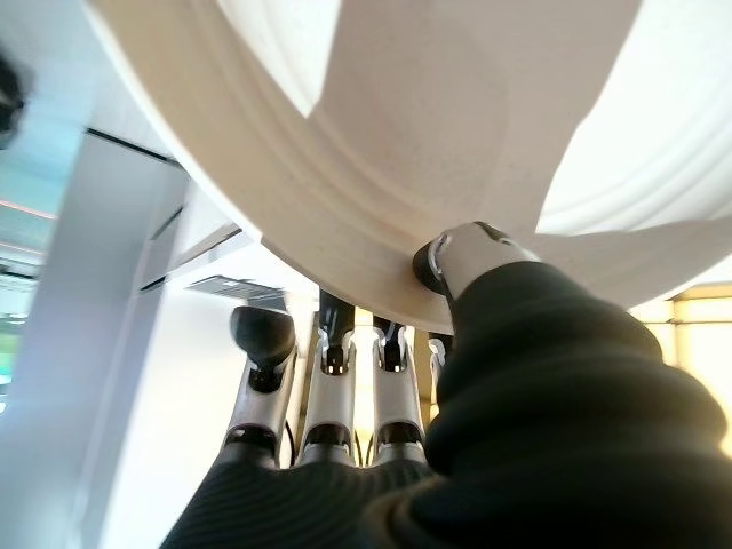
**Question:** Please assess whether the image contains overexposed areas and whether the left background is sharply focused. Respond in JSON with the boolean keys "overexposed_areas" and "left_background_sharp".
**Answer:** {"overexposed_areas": true, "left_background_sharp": false}

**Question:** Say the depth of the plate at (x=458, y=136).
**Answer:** 5.0 inches

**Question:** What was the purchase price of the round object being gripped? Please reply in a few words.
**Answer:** Cannot be determined from the photo.

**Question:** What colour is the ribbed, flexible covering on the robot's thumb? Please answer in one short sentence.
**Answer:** The ribbed covering on the thumb is black.

